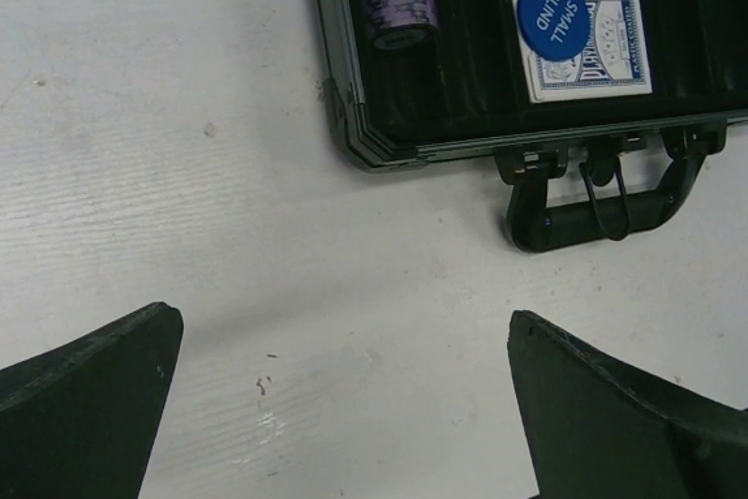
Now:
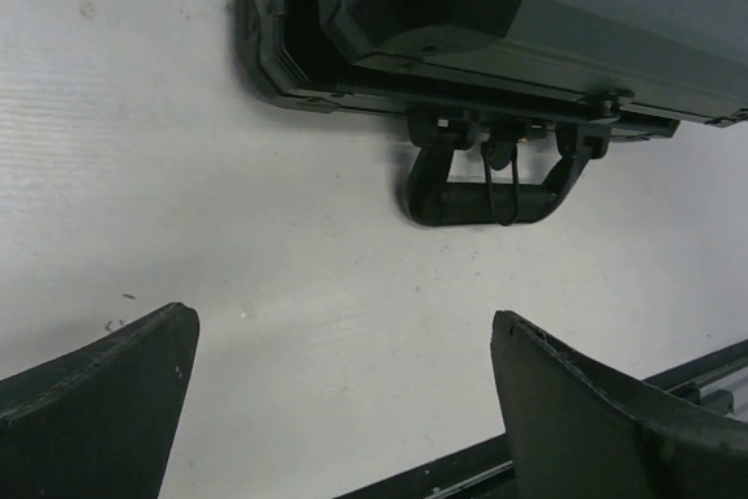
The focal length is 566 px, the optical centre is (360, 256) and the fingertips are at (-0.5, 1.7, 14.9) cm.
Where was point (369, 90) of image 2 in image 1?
[451, 146]
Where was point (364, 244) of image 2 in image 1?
[475, 278]
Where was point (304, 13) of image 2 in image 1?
[379, 96]
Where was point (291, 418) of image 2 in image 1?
[426, 448]
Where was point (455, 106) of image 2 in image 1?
[539, 140]
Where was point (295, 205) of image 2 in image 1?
[403, 255]
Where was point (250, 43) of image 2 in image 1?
[340, 128]
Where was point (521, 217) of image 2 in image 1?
[635, 227]
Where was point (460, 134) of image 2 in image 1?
[552, 163]
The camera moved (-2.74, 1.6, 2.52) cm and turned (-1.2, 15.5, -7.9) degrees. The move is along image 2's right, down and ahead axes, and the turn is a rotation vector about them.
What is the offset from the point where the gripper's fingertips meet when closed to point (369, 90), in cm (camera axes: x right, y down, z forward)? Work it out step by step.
In image 1: (451, 146)
Lens distortion: small
Corrected for the turn = (451, 146) rotated by (1.2, -15.5, 7.9) degrees = (312, 138)
Parallax in x = 312 − 369 = -57 px
Pixels from centre = 312 − 360 = -48 px
Depth = (focal length × move right − pixels from centre × move ahead) ÷ parallax = (566 × (-2.74) − (-48) × 2.52) ÷ (-57) = (-1550.84 − (-120.96)) ÷ (-57) = -1429.88 ÷ (-57) = 25.1 cm
Right of the camera = (x − centre x) × depth ÷ focal length = (369 − 360) × 25.1 ÷ 566 = 0.4 cm
Down from the camera = (y − centre y) × depth ÷ focal length = (90 − 256) × 25.1 ÷ 566 = -7.4 cm
From the fingertips = (right, down, depth) − fingertips = (0.4, -7.4, 25.1) − (-0.5, 1.7, 14.9) = (0.9, -9.1, 10.2) cm
Between the fingers? no
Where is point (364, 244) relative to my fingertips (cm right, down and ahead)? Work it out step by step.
In image 1: (475, 278)
Lens distortion: small
Corrected for the turn = (475, 278) rotated by (1.2, -15.5, 7.9) degrees = (318, 271)
Parallax in x = 318 − 364 = -46 px
Pixels from centre = 318 − 360 = -42 px
Depth = (focal length × move right − pixels from centre × move ahead) ÷ parallax = (566 × (-2.74) − (-42) × 2.52) ÷ (-46) = (-1550.84 − (-105.84)) ÷ (-46) = -1445 ÷ (-46) = 31.4 cm
Right of the camera = (x − centre x) × depth ÷ focal length = (364 − 360) × 31.4 ÷ 566 = 0.2 cm
Down from the camera = (y − centre y) × depth ÷ focal length = (244 − 256) × 31.4 ÷ 566 = -0.7 cm
From the fingertips = (right, down, depth) − fingertips = (0.2, -0.7, 31.4) − (-0.5, 1.7, 14.9) = (0.7, -2.4, 16.5) cm
Between the fingers? no
